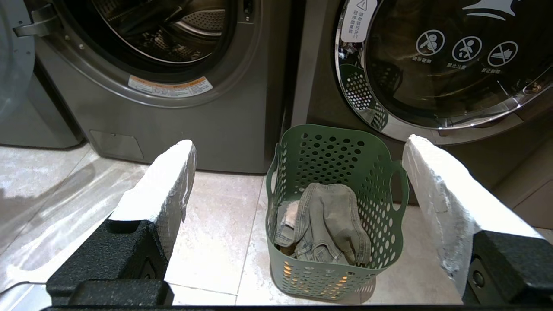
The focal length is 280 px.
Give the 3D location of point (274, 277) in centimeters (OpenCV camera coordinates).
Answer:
(-1.0, 31.3, 72.6)

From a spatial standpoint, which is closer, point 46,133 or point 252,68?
point 252,68

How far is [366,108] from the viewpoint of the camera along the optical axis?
0.717m

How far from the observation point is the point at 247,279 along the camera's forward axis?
2.591 ft

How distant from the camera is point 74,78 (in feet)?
2.562

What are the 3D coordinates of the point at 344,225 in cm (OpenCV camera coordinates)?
(17.4, 18.2, 74.0)

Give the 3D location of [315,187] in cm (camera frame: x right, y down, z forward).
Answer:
(10.7, 9.0, 82.8)

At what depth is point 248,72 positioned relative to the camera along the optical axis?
72.7 cm

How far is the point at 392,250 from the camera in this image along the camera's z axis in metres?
0.594

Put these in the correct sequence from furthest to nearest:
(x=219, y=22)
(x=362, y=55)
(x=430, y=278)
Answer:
1. (x=219, y=22)
2. (x=430, y=278)
3. (x=362, y=55)

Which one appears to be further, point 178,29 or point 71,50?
point 178,29

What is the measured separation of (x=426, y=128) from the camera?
724 millimetres

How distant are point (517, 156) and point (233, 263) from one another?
86.5cm

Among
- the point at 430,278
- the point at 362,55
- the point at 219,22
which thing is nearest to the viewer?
the point at 362,55

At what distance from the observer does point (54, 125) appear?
95.7cm

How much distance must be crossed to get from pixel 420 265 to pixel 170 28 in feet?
4.139

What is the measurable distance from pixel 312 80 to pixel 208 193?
1.739ft

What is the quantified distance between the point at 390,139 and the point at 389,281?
0.415 m

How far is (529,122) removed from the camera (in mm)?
699

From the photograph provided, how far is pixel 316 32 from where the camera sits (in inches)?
24.44

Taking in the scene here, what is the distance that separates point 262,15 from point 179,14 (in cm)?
67.8

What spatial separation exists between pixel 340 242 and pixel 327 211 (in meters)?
0.087

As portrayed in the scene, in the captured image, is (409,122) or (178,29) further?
(178,29)
